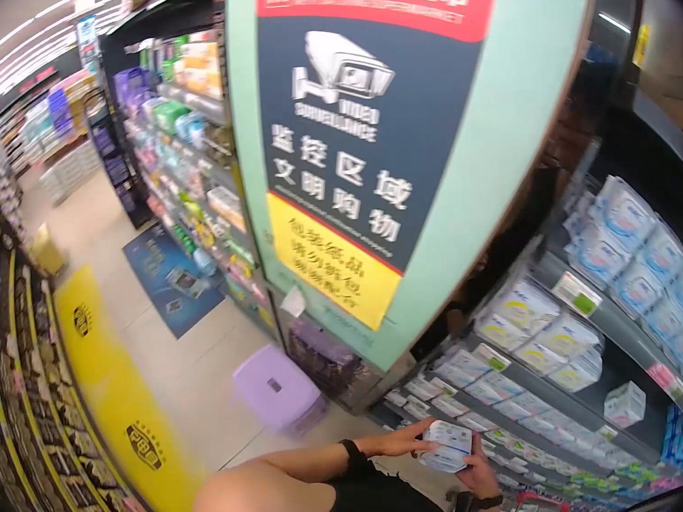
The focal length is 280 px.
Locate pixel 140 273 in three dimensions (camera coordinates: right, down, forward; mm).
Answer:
(-1435, 137, 1593)

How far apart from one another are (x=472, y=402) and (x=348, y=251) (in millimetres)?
580

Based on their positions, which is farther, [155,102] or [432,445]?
[155,102]

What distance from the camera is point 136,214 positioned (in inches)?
69.18

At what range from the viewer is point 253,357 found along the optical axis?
3.358 ft

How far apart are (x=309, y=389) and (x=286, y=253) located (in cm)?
69.6

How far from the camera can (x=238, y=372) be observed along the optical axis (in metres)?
1.03

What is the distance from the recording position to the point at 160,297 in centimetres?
154.9

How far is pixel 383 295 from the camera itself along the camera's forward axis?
461 mm

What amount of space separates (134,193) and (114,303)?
0.94m

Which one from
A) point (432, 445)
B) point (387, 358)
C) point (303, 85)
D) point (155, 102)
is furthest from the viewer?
point (155, 102)

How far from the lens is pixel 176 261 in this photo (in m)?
1.75

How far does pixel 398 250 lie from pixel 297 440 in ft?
3.49

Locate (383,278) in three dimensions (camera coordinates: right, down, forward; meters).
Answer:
(0.066, 0.036, 0.435)

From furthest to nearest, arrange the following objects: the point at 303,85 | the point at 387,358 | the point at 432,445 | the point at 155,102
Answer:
the point at 155,102, the point at 387,358, the point at 432,445, the point at 303,85

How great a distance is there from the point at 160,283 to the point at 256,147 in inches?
65.06

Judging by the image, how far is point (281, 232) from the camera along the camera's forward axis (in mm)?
553

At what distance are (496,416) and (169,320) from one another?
5.826ft

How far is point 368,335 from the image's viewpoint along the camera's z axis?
23.41 inches

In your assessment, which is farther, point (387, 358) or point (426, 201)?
point (387, 358)

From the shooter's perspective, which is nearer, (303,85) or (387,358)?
(303,85)

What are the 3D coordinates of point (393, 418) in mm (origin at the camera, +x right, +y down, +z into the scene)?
(260, 813, 1191)

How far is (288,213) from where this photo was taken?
1.640 feet
